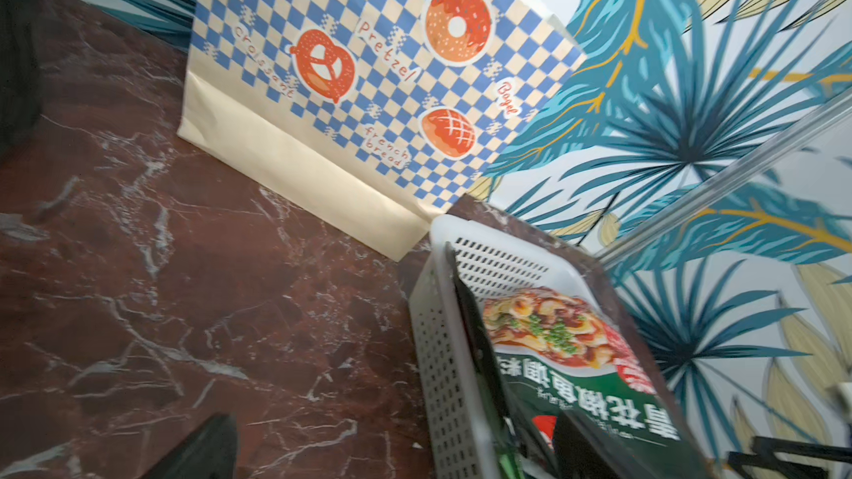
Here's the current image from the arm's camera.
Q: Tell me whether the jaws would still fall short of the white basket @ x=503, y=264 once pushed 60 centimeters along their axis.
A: No
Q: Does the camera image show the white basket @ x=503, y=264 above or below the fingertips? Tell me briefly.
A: The white basket @ x=503, y=264 appears above the fingertips in the camera image.
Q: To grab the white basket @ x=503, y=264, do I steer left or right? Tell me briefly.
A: Right for the white basket @ x=503, y=264.
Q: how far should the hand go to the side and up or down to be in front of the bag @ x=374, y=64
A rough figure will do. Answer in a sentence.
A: Move 2 centimeters left and 8 centimeters up to align with the bag @ x=374, y=64.
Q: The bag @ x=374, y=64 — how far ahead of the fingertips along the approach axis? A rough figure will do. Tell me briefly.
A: Approximately 23 centimeters.
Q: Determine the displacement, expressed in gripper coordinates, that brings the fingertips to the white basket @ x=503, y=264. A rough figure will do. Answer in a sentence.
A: The hand-frame displacement from the fingertips to the white basket @ x=503, y=264 is 13 centimeters right, 13 centimeters down and 29 centimeters forward.
